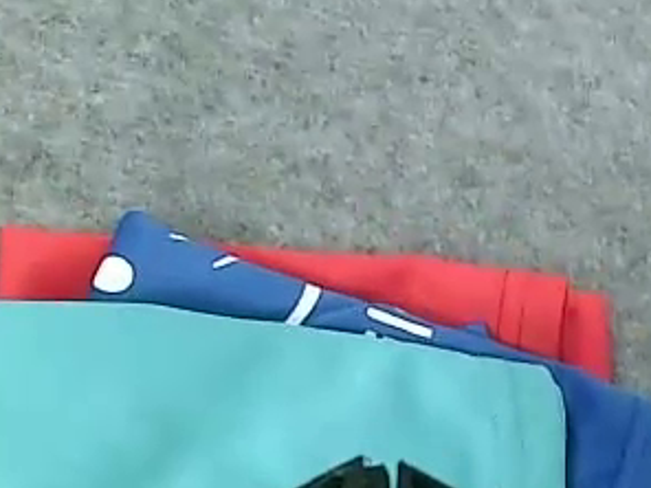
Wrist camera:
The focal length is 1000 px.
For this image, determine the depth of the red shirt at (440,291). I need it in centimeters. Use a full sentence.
The distance from the camera to the red shirt at (440,291) is 28.2 centimeters.

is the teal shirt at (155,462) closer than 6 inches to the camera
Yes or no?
No

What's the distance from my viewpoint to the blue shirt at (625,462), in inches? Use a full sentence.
In this image, the depth of the blue shirt at (625,462) is roughly 10.3 inches.

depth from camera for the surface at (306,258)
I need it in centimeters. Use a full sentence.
The camera is separated from the surface at (306,258) by 28.7 centimeters.

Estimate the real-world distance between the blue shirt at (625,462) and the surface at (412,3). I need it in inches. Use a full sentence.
From the blue shirt at (625,462) to the surface at (412,3) it is 6.4 inches.

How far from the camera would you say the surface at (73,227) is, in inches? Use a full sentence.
The estimated depth of the surface at (73,227) from the camera is 11.8 inches.

